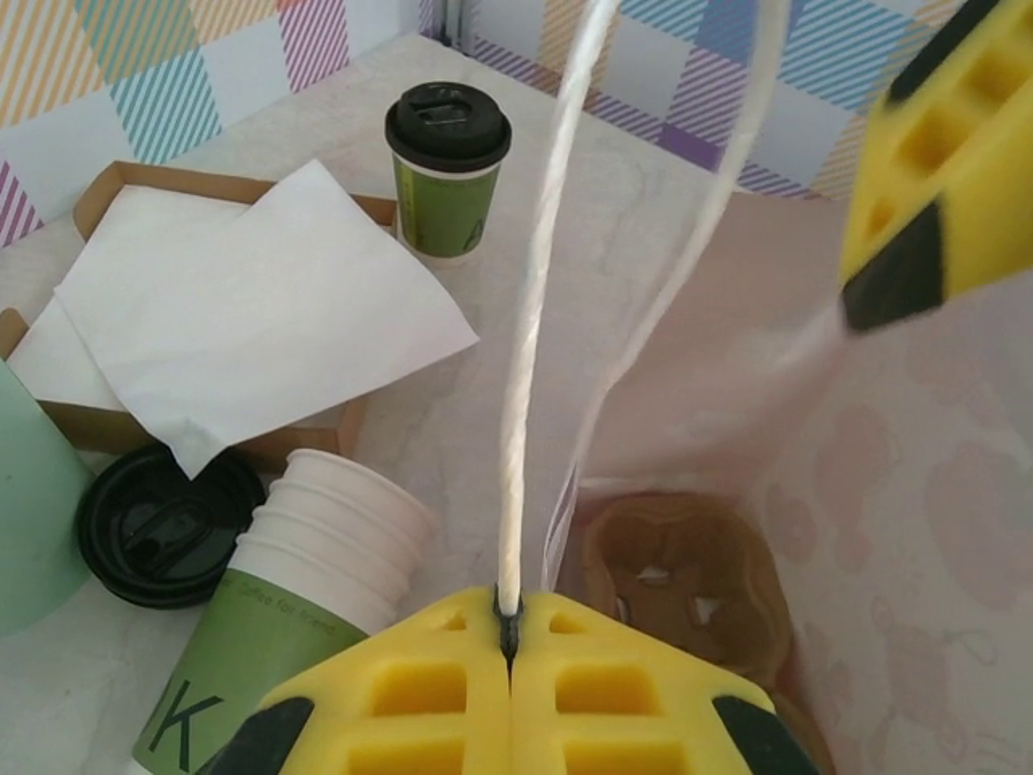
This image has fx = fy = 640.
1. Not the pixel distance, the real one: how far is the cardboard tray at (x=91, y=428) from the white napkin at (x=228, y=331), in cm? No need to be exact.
Straight line: 9 cm.
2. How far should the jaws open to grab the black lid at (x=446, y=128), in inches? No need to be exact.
I'd put it at 3 in.
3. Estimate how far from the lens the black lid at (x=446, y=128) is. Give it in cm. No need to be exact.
I'd say 42 cm.
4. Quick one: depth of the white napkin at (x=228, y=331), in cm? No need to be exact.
Its depth is about 40 cm.
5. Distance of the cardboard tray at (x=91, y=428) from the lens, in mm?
Estimated at 354 mm.
